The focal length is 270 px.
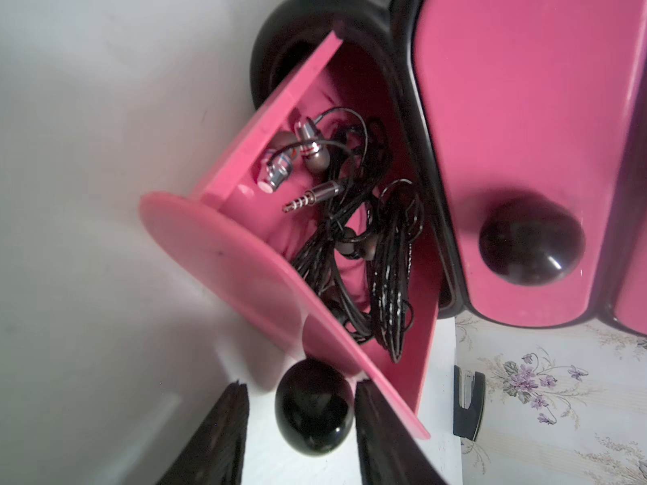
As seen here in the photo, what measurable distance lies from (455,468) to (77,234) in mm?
607

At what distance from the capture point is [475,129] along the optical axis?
0.09 meters

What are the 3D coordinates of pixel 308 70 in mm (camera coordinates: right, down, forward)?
(-5, -50, 83)

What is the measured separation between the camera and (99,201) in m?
0.07

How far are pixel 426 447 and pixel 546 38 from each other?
381 mm

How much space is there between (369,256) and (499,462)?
66.3cm

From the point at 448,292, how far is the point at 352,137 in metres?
0.11

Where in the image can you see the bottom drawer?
(240, 269)

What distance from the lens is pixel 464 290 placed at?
0.541ft

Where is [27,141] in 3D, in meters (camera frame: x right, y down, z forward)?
(-0.066, -0.021, 0.055)

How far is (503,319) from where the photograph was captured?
0.17 m

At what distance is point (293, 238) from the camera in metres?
0.12

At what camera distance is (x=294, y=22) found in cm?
8.5

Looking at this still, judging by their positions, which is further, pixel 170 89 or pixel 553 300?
pixel 553 300

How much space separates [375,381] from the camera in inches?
3.65

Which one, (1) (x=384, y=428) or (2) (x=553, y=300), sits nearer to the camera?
(1) (x=384, y=428)

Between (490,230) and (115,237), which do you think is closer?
(115,237)

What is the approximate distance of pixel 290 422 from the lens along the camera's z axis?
0.09 meters
